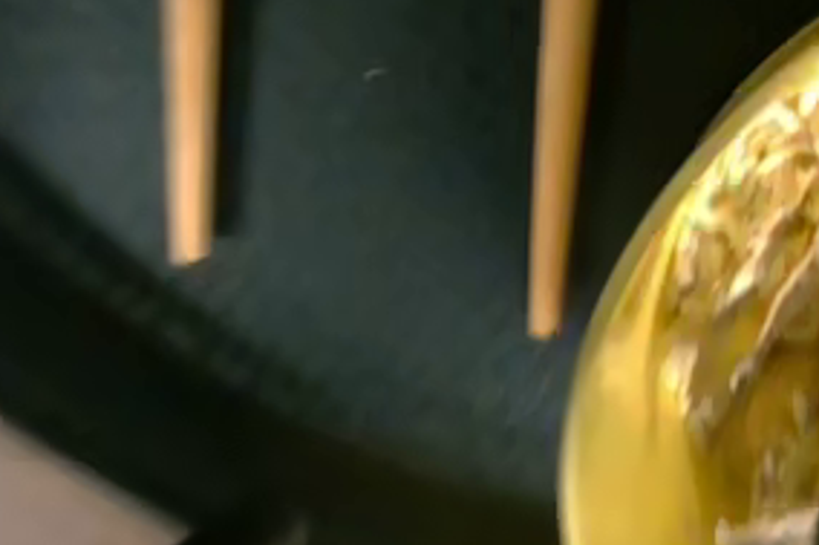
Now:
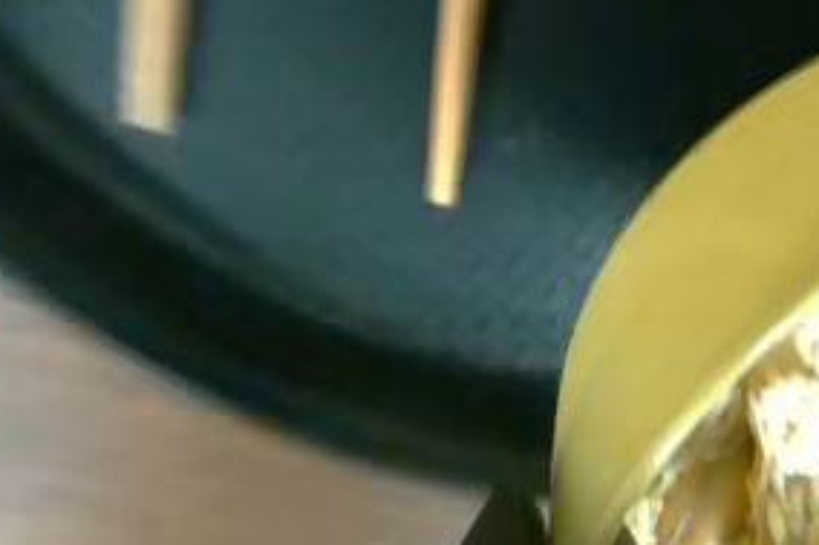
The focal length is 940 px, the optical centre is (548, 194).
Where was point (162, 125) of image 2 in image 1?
[205, 251]
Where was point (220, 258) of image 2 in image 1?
[274, 398]
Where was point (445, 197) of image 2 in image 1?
[546, 330]
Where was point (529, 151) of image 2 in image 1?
hidden
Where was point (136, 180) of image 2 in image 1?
[172, 307]
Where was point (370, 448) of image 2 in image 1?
out of view
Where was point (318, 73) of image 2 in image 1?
[391, 182]
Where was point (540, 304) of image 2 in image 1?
hidden
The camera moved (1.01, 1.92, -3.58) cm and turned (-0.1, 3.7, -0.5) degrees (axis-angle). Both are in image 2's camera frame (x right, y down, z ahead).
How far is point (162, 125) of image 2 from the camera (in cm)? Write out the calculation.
Match in image 1: (205, 251)
Lens distortion: small
Corrected for the turn = (205, 251) rotated by (0.1, -3.7, 0.5) degrees = (134, 247)
Shift in y = 247 − 125 = 122 px
Pixels from centre = 247 − 194 = 53 px
Depth = (focal length × move down − pixels from centre × move ahead) ÷ shift = (940 × 1.92 − 53 × (-3.58)) ÷ 122 = (1804.8 − (-189.74)) ÷ 122 = 1994.54 ÷ 122 = 16.3 cm
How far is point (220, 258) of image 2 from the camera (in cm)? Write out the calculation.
Match in image 1: (274, 398)
Lens distortion: small
Corrected for the turn = (274, 398) rotated by (0.1, -3.7, 0.5) degrees = (205, 398)
Shift in y = 398 − 258 = 140 px
Pixels from centre = 398 − 194 = 204 px
Depth = (focal length × move down − pixels from centre × move ahead) ÷ shift = (940 × 1.92 − 204 × (-3.58)) ÷ 140 = (1804.8 − (-730.32)) ÷ 140 = 2535.12 ÷ 140 = 18.1 cm
